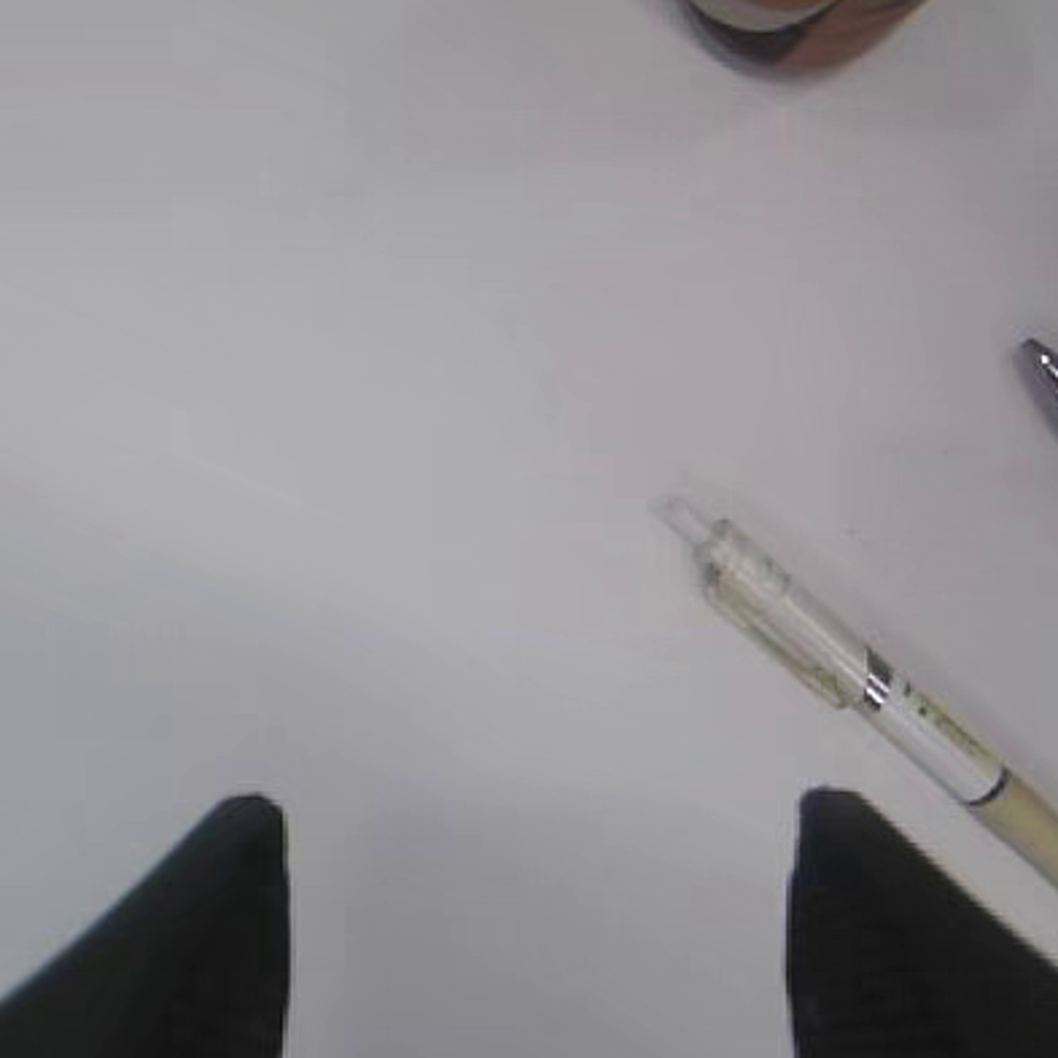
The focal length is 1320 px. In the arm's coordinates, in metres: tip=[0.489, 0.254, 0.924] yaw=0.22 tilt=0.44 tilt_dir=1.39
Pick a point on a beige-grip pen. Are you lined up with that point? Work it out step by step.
Beige-grip pen: pixel (747, 585)
Spot straight below the gripper: (389, 713)
Gap right in the picture ≈ 0.077 m
Gap up in the picture ≈ 0.028 m
Picture right, in the arm's axes = (cos(yaw), sin(yaw)) = (cos(0.22), sin(0.22)) = (0.976, 0.218)
Picture up, in the arm's axes = (-sin(yaw), cos(yaw)) = (-0.218, 0.976)
Move = gap right * picture right + gap up * picture up = 0.077 * (0.976, 0.218) + 0.028 * (-0.218, 0.976) = (0.069, 0.044) m
Target = tip + move = (0.489, 0.254) + (0.069, 0.044) = (0.558, 0.298) m
Distance to move = sqrt(0.069^2 + 0.044^2) = 0.082 m
Lined up (within 0.02 m)? 0.082 >= 0.02, so no
